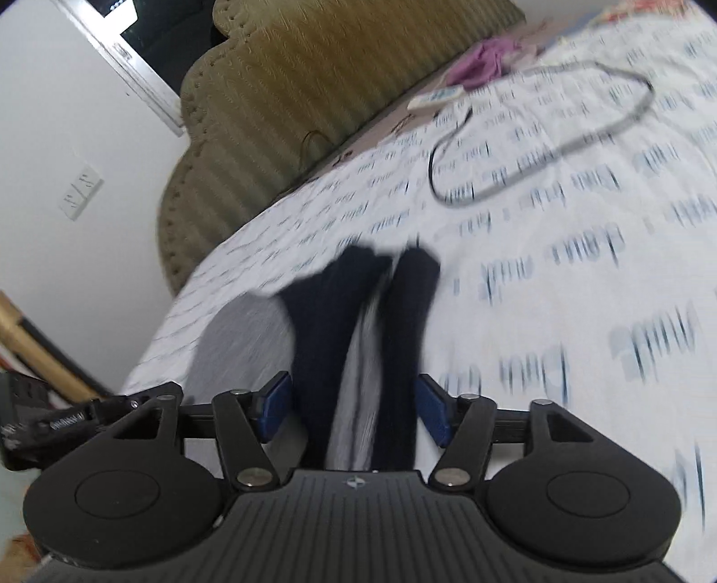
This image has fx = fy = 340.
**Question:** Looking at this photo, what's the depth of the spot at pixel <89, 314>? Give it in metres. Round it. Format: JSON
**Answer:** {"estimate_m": 0.86}

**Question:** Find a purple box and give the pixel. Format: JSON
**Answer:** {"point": null}

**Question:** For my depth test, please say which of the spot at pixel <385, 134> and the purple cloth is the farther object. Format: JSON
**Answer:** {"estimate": "spot at pixel <385, 134>"}

